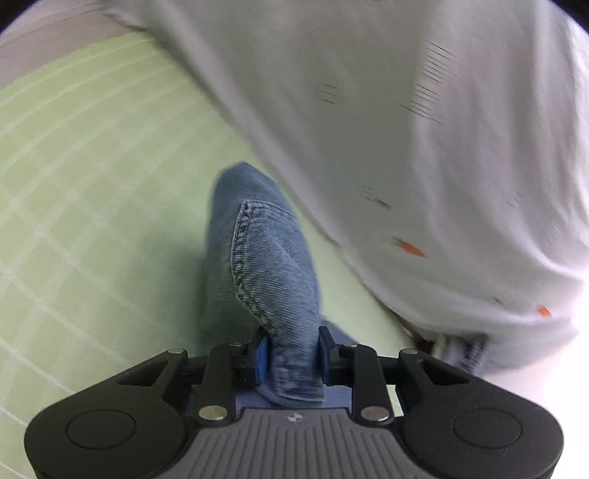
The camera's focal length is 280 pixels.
* **depth of the spot at <183, 372> (centimeters):** 8.4
* **camera range to the jeans at <265, 265> (centimeters):** 12.5
* **the spot at <422, 367> z distance from camera (centimeters):** 8.4
* **the spot at <383, 259> camera depth (centimeters):** 58.7
* **camera range to the spot at <416, 61> (centimeters):** 26.4
* **farther item, the spot at <143, 201> vs the spot at <257, 362>:** spot at <143, 201>
